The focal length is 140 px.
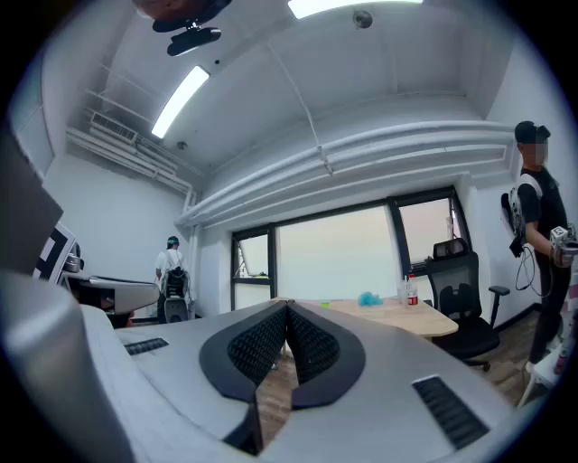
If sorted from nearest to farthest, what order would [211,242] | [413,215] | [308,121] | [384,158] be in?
1. [384,158]
2. [413,215]
3. [308,121]
4. [211,242]

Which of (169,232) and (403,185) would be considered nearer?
(403,185)

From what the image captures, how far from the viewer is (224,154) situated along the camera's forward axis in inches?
88.70

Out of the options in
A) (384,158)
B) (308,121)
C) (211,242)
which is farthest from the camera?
(211,242)

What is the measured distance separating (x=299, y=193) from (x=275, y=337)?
1.62 m

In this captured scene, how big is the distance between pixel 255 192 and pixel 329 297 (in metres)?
1.54

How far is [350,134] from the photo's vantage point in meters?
1.36

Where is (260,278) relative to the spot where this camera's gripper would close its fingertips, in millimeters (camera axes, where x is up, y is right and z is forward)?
(-660, -427, 1843)

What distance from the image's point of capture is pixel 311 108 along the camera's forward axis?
153.1cm

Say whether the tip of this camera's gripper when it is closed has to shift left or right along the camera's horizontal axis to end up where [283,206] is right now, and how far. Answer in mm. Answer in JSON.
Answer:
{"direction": "left", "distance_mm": 76}

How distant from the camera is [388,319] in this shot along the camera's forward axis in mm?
565

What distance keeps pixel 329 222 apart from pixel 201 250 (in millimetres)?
2429

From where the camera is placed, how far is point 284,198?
170.8 cm

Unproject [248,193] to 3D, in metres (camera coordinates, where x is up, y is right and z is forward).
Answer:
(0.461, -0.493, 1.576)

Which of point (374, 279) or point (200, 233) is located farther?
point (200, 233)

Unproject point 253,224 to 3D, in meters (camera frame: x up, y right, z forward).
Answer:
(0.101, -0.566, 2.080)

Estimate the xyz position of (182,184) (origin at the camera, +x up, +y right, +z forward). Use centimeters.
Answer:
(90.5, -204.6, 214.8)

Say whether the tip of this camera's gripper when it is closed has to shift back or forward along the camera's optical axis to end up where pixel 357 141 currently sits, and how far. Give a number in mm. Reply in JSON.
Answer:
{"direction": "forward", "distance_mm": 783}

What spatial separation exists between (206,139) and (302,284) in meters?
2.79

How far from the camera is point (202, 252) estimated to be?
7.921 feet

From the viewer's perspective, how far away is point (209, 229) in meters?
2.47

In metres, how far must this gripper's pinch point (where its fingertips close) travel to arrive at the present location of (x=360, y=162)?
1.38

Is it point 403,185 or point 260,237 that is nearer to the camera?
point 403,185

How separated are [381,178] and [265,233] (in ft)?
5.55

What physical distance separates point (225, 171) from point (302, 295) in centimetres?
257.5

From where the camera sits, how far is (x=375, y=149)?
0.97 m

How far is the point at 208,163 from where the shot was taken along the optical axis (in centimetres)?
240.4
